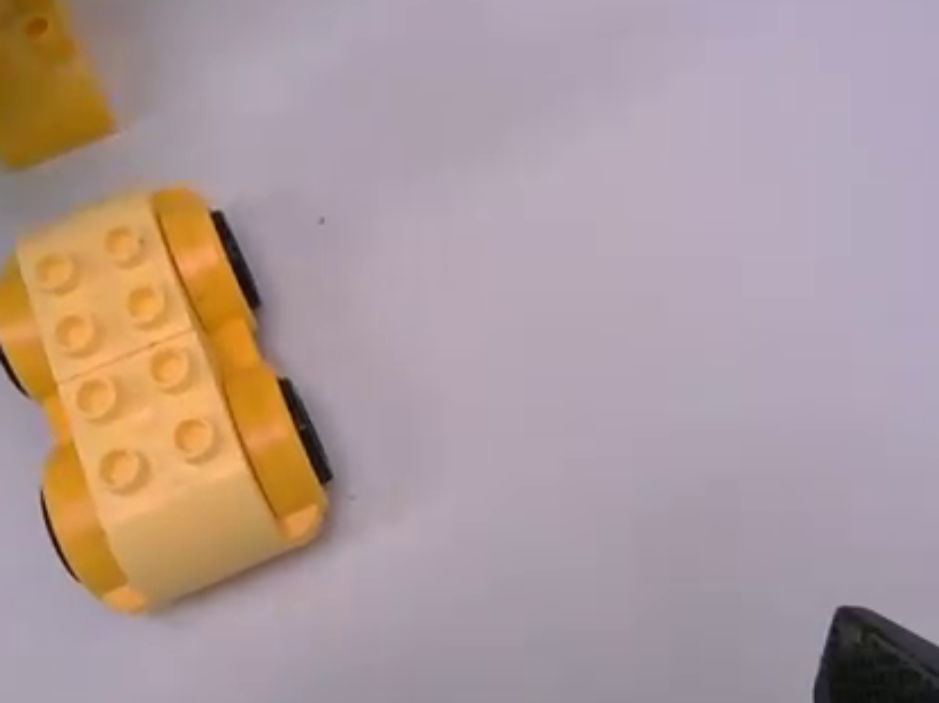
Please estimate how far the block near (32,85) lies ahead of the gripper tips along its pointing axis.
0.171 m

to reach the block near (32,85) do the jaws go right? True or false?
False

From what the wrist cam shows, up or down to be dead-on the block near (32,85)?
Up

